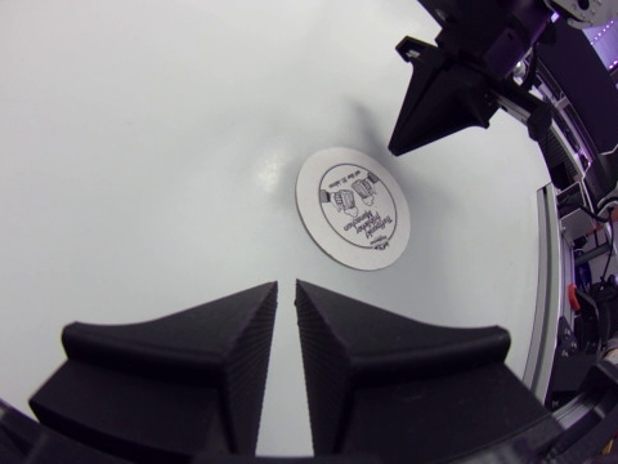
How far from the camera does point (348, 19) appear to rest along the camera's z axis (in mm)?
354

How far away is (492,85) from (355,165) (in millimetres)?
128

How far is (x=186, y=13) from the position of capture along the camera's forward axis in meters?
0.229

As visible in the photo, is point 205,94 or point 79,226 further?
point 205,94

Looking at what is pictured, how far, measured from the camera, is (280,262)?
0.178 meters

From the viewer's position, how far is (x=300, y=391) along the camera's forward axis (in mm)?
154

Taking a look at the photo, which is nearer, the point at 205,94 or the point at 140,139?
the point at 140,139

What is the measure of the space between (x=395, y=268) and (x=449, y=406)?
0.175 meters

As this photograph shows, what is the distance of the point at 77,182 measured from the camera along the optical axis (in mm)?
138

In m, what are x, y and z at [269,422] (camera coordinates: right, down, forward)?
(-0.020, 0.109, 0.141)

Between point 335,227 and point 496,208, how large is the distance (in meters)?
0.251

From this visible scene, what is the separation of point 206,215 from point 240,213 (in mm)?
21

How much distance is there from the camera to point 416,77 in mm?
193

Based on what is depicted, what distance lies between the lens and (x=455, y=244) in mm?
254

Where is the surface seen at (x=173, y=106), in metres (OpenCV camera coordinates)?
(-0.099, -0.092, 0.184)

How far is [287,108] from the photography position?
0.227 m

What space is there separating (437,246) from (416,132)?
0.102 m

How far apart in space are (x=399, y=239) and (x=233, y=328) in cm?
18.2

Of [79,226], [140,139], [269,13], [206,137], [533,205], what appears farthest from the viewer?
[533,205]

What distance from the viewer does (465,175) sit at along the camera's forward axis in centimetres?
30.8

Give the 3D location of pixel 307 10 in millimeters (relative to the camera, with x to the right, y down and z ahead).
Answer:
(4, -301, 318)

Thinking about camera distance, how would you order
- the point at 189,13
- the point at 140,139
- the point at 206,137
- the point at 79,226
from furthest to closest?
the point at 189,13 → the point at 206,137 → the point at 140,139 → the point at 79,226
